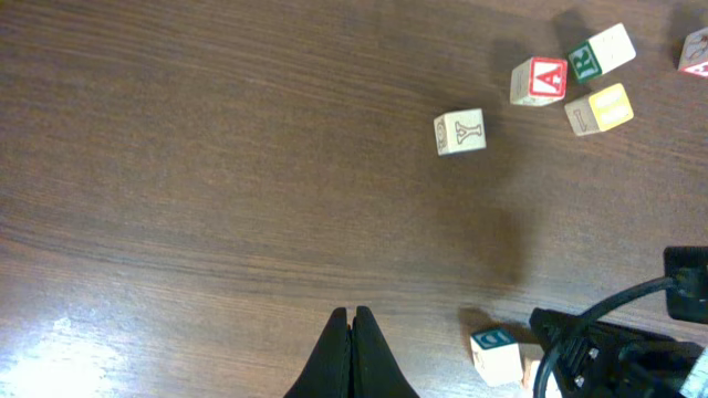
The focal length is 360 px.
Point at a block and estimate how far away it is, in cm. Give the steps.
Location: (458, 125)
Edges: (436, 135), (483, 127)
Size in the image = √((483 - 436)² + (135 - 127)²) = 48 px
True size ≈ 3.6 cm
Distance = focal length · true size / size in the image = 360 · 3.6 / 48 = 27.0 cm
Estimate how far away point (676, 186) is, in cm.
32.3
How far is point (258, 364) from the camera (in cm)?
30.6
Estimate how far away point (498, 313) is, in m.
0.318
